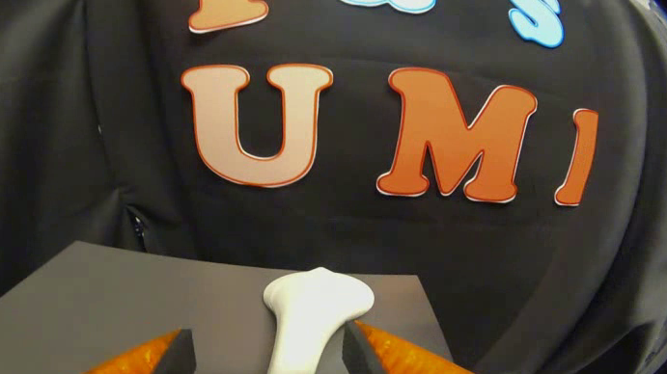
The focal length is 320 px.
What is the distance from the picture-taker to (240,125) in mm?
705

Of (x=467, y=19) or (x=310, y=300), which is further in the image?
(x=467, y=19)

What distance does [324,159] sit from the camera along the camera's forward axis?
70.9cm

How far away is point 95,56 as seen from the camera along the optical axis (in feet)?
1.939

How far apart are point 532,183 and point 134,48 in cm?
107.6

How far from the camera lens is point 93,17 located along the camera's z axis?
0.540 m

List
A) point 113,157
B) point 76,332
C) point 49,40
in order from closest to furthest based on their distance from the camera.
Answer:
point 76,332 < point 49,40 < point 113,157

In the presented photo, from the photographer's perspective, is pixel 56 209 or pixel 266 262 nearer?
pixel 56 209

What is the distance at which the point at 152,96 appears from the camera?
2.332ft

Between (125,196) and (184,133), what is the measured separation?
0.299 metres

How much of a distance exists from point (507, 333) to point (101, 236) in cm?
124.8

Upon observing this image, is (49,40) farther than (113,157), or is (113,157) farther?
(113,157)

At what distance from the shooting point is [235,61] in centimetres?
64.9

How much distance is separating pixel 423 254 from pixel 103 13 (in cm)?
110.6

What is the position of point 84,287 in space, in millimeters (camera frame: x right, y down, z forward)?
(-288, 137, 269)

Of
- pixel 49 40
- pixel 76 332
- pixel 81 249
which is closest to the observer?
pixel 76 332

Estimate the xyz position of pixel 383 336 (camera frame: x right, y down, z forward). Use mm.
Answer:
(27, 78, 131)

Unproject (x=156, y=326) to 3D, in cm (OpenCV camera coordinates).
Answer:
(-16.6, 15.8, 24.5)

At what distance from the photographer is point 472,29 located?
60.5cm

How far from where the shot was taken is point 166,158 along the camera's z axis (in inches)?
30.71

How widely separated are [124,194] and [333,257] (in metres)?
0.635

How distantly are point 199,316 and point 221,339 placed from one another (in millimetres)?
45

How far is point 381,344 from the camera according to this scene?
0.403ft
